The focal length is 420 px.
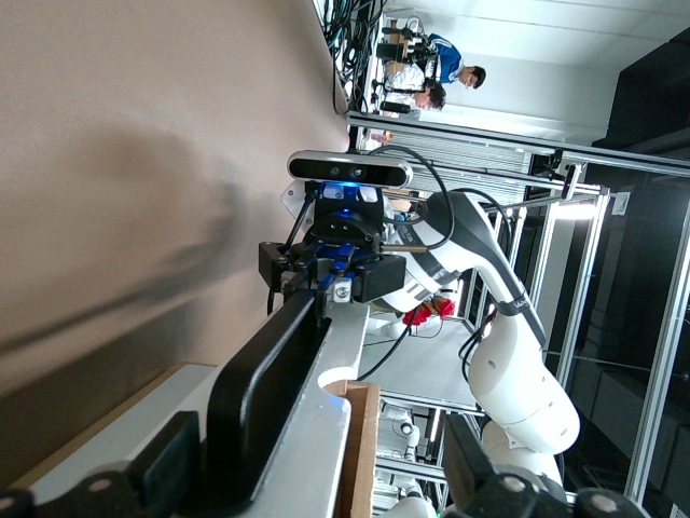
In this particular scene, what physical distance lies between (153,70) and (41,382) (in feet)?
0.76

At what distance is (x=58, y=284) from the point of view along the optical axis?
25.4cm

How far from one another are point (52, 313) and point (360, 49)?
3.811 feet

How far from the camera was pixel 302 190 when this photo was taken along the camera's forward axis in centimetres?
38.9

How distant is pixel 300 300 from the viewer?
0.733 ft

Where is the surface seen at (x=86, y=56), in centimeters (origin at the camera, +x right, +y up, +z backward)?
(-15.6, 12.4, -24.7)

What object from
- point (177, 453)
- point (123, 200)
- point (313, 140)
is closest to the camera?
point (177, 453)

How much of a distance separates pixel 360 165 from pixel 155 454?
0.892 feet

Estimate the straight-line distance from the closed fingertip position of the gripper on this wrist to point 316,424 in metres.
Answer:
0.03

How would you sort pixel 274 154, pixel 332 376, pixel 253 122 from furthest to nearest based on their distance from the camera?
pixel 274 154
pixel 253 122
pixel 332 376

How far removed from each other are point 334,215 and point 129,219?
16.0cm

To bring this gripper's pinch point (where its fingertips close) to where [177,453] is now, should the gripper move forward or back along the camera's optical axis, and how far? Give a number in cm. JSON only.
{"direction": "back", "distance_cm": 3.4}

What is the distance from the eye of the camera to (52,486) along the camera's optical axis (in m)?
0.25

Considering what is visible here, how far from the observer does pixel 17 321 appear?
22.9 cm

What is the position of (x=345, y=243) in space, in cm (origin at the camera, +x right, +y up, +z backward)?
(-0.2, 1.7, -35.1)

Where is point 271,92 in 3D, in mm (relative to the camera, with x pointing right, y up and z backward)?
(-110, 243, -590)

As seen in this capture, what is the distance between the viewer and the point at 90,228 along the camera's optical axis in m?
0.27

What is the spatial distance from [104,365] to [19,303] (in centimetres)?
10.0

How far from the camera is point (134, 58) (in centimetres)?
28.9

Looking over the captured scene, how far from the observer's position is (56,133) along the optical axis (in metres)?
0.23

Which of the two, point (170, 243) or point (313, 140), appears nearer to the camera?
point (170, 243)

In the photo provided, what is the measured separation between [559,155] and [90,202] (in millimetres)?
1353

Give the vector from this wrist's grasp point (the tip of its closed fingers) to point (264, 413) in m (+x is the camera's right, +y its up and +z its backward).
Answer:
(-0.025, -0.001, -0.010)

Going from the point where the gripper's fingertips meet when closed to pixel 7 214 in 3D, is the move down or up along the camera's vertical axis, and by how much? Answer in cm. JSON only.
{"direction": "up", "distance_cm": 8.8}

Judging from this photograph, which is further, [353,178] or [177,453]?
[353,178]

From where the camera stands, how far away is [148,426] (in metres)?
0.32

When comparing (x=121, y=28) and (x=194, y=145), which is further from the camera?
(x=194, y=145)
